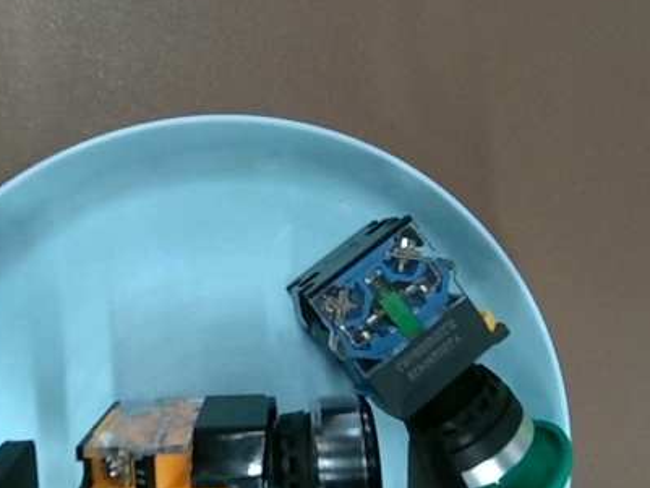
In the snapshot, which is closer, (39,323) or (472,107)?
(39,323)

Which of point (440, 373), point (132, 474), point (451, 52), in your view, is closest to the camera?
point (132, 474)

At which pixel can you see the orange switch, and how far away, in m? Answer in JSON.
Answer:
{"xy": [227, 479], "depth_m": 0.133}

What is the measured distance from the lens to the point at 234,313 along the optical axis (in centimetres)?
16.9

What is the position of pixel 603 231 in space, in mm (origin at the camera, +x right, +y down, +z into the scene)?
(85, -4, 200)

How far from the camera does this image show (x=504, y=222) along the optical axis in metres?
0.192

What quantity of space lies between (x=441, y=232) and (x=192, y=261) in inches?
2.67

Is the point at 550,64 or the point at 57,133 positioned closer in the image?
the point at 57,133

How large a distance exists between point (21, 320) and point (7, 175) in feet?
0.125

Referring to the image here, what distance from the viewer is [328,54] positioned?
0.580 ft

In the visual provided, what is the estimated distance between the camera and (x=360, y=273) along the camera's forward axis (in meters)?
0.151

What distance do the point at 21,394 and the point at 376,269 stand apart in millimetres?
96

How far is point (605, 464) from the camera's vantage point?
20.4cm

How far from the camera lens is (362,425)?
0.148 metres

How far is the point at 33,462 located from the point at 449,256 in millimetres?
118

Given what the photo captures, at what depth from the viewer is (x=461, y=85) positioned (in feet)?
0.613

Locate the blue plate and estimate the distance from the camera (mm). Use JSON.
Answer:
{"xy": [33, 305], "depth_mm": 156}

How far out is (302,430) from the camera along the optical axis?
0.146 meters

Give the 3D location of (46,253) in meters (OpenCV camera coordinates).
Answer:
(-0.071, 0.003, 0.155)
